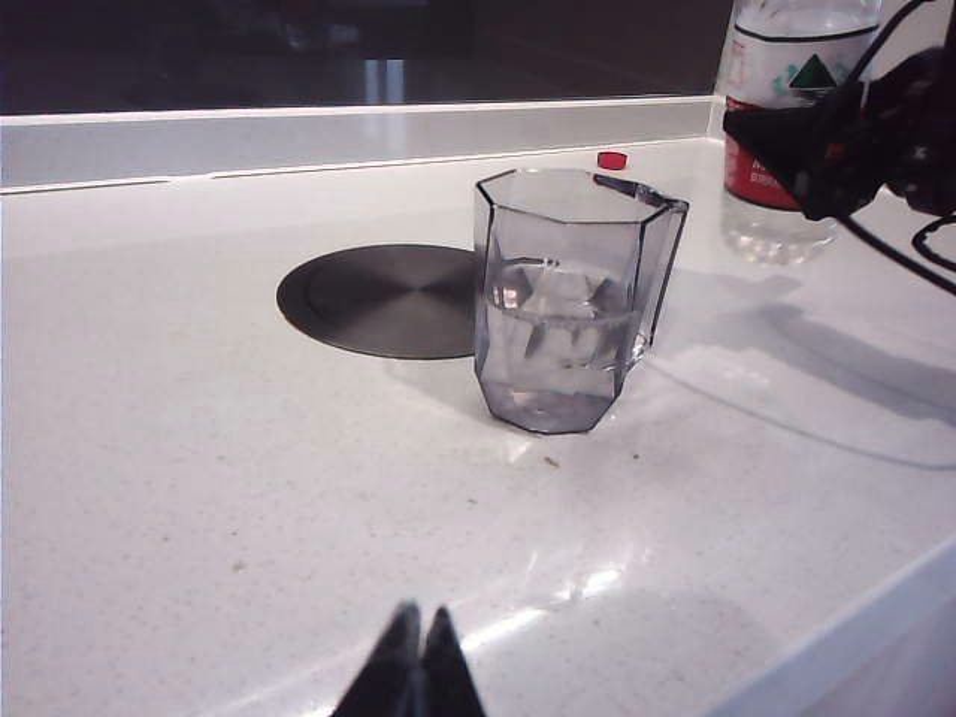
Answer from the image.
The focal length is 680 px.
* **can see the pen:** no
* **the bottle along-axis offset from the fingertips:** 0.307 m
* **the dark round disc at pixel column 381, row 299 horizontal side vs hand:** left
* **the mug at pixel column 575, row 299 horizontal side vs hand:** right
